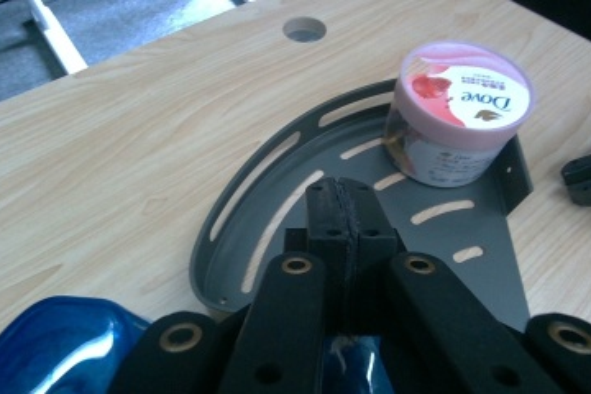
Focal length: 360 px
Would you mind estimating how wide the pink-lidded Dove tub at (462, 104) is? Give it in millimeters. roughly 87 mm
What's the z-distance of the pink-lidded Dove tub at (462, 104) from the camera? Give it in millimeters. Close to 243 mm.
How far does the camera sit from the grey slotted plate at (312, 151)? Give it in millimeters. The grey slotted plate at (312, 151) sits about 304 mm away.
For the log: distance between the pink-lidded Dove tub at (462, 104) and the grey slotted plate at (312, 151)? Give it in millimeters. About 121 mm, straight-line.
